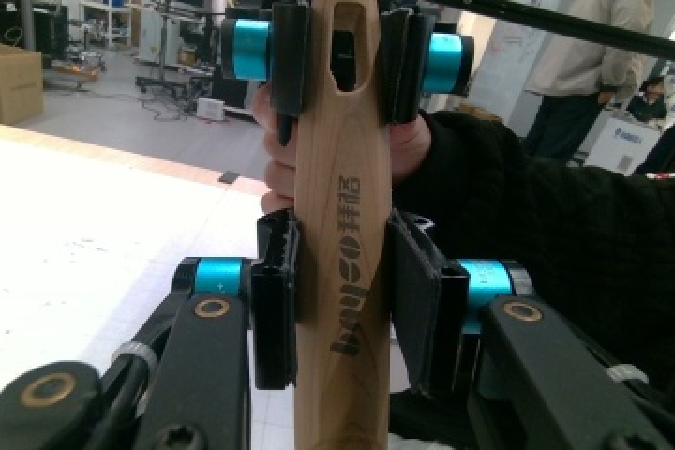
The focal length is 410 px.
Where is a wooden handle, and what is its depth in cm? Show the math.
Pixel: (342, 139)
Opposite edges: (302, 225), (385, 225)
Size in pixels = 385 - 302 = 83 px
True size ~ 1.8 cm
Distance = focal length * true size / size in pixels = 410 * 1.8 / 83 = 8.9 cm
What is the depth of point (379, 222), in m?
0.089
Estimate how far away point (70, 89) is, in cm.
313.7
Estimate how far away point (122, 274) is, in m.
0.332
